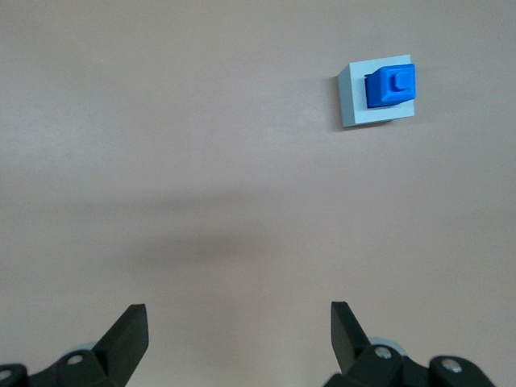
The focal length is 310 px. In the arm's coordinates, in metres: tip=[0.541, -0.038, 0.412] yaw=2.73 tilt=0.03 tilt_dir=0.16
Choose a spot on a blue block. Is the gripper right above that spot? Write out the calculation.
Blue block: at (391, 85)
Spot straight below the gripper: (262, 190)
Gap right in the picture ~ 0.179 m
Gap up in the picture ~ 0.157 m
Picture right, in the arm's axes = (cos(yaw), sin(yaw)) = (cos(2.73), sin(2.73)) = (-0.916, 0.400)
Picture up, in the arm's axes = (-sin(yaw), cos(yaw)) = (-0.400, -0.916)
Move = gap right * picture right + gap up * picture up = 0.179 * (-0.916, 0.400) + 0.157 * (-0.400, -0.916) = (-0.227, -0.072) m
Goal = tip + move = (0.541, -0.038) + (-0.227, -0.072) = (0.314, -0.110) m
Distance to move = sqrt((-0.227)**2 + (-0.072)**2) = 0.238 m
Lined up (within 0.02 m)? 0.238 >= 0.02, so no
